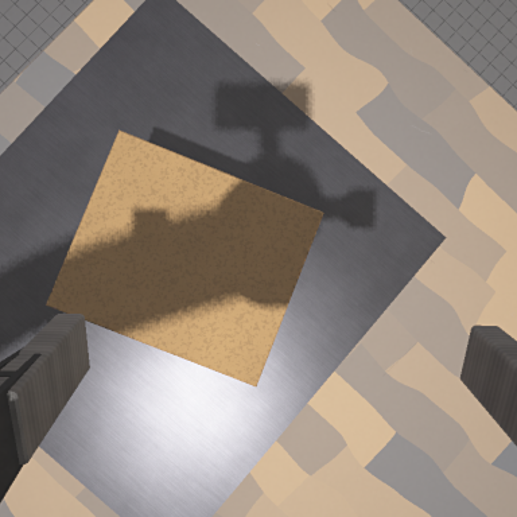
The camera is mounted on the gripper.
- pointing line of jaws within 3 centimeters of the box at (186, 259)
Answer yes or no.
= No.
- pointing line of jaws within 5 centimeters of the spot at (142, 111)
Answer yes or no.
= No.
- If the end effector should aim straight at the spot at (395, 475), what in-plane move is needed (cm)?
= 10.9 to the right; 20.2 down
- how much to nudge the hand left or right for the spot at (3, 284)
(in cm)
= 19.6 to the left
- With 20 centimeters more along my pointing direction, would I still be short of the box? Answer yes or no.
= No.
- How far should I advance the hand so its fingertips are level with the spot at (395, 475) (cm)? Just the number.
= 15.0
